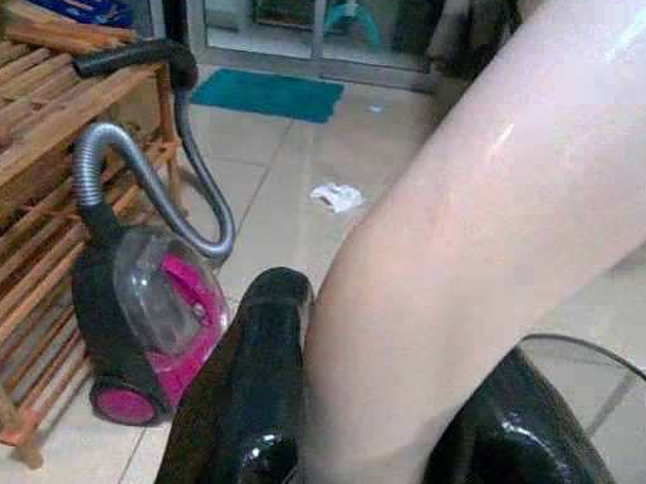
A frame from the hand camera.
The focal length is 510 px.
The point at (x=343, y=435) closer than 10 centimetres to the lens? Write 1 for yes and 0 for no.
1

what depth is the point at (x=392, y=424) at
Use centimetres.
6.2 centimetres.

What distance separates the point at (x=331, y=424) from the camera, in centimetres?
6.5 centimetres.

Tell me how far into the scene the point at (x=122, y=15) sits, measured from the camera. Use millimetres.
957 millimetres.

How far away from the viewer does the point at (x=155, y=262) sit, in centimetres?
71.3 centimetres.

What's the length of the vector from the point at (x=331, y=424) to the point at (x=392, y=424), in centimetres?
0.8 centimetres.

